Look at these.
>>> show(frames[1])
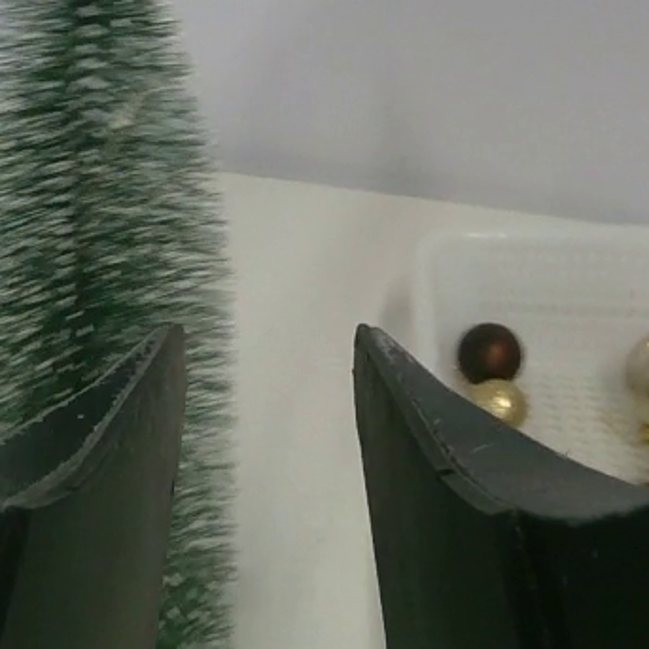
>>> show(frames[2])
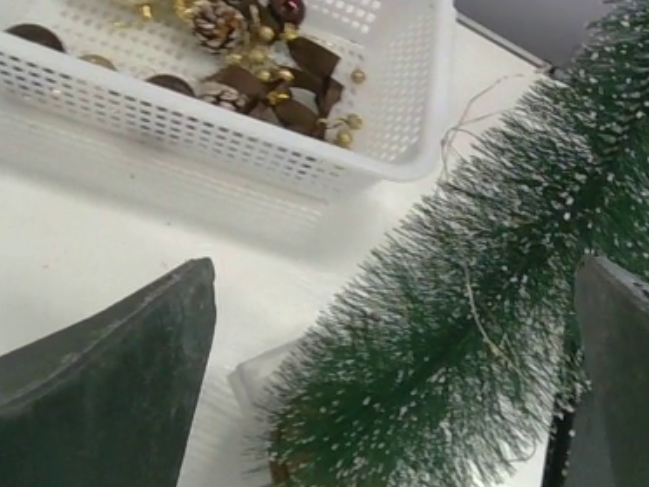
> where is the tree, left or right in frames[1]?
left
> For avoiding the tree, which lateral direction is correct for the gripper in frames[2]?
left
